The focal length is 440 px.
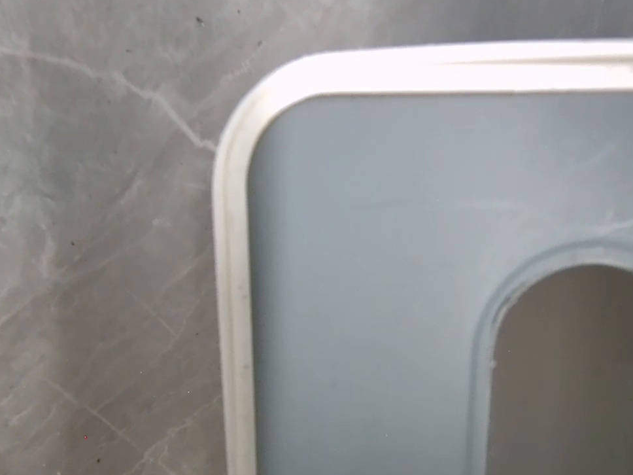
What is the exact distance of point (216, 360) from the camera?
141 mm

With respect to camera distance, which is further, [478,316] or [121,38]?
[121,38]

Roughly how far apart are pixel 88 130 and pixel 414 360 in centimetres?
12.0

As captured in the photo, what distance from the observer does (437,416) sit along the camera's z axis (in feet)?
0.245

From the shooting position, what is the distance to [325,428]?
0.250 ft

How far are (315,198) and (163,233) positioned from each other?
0.264 ft

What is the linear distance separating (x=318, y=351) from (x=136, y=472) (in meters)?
0.111

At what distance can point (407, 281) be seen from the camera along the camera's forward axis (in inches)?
2.94

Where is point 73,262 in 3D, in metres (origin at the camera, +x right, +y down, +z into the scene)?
(-0.076, 0.008, 0.147)

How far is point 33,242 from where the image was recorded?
0.489 ft

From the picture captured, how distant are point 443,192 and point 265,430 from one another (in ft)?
0.164

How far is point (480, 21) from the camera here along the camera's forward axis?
4.78 inches

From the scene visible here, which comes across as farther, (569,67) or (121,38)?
(121,38)

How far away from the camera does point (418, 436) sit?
2.95 inches

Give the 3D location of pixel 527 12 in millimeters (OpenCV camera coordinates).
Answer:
(57, -56, 119)

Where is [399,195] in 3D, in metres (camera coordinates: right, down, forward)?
(0.014, -0.006, 0.075)

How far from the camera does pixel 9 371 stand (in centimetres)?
15.4

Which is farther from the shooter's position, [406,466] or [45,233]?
[45,233]

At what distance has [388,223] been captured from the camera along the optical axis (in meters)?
0.075

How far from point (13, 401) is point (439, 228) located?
0.514 ft

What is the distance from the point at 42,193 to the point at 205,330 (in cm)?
6.4
